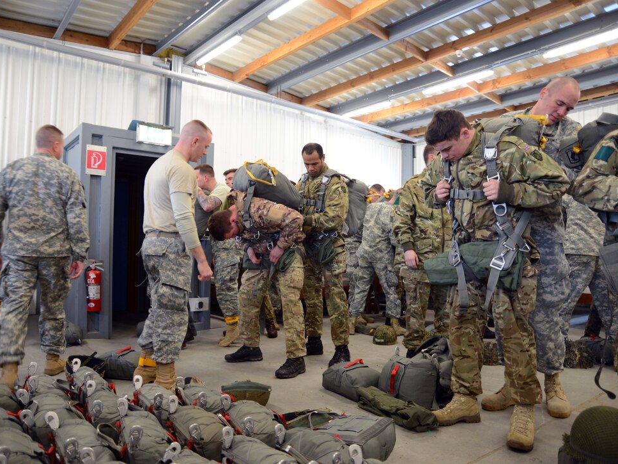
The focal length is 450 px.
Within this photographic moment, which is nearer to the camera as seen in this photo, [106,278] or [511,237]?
[511,237]

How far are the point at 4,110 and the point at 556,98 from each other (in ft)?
24.0

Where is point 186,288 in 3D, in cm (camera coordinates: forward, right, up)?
(319, -86, -40)

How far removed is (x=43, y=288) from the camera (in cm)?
350

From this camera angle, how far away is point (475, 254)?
8.60ft

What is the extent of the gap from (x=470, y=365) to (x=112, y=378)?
2.66 metres

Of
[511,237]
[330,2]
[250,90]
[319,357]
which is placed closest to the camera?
[511,237]

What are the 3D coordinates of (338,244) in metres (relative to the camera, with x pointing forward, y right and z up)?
(4.21, 0.27, -0.12)

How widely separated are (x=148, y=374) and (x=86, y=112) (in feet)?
19.2

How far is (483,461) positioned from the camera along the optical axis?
230 cm

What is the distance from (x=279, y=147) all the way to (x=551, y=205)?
7.97m

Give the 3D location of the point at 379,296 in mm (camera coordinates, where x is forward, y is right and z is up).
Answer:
(8267, 1272, -1171)

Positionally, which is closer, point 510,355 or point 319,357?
point 510,355

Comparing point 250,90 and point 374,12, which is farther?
point 250,90

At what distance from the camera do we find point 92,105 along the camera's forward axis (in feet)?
25.1

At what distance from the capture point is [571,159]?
2.89 metres

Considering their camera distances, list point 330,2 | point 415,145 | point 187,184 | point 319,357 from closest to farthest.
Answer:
1. point 187,184
2. point 319,357
3. point 330,2
4. point 415,145

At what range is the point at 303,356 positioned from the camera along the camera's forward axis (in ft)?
12.6

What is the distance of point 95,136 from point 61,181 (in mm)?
1697

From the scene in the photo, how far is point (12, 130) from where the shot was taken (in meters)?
6.81

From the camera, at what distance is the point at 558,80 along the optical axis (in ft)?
10.6

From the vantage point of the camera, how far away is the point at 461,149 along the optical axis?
271 centimetres

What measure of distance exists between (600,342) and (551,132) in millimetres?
2118
